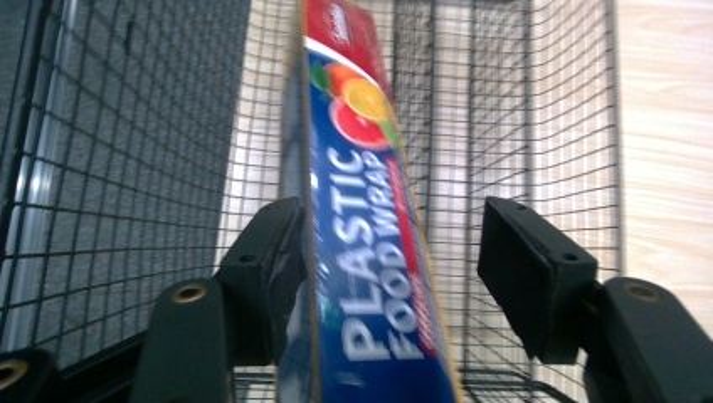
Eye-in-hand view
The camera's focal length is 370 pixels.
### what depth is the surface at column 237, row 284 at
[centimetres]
7.3 cm

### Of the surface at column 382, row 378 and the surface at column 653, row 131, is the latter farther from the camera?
yes

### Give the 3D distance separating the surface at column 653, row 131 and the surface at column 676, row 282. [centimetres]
14.6 cm

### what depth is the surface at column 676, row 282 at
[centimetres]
33.8 cm

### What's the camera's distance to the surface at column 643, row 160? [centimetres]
35.1 cm

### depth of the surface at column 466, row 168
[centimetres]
33.9 cm

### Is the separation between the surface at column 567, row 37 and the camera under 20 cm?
no

